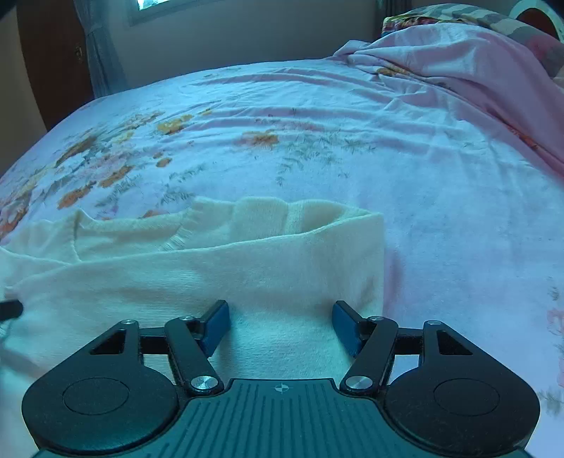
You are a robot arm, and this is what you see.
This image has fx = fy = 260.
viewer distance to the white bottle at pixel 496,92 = Can't see any white bottle.
the spot at pixel 180,76 camera distance = 0.821 m.
depth of the spot at pixel 147,150 = 0.341 m.
est. distance the spot at pixel 75,142 to the bedsheet at pixel 353,141 = 0.650 m.
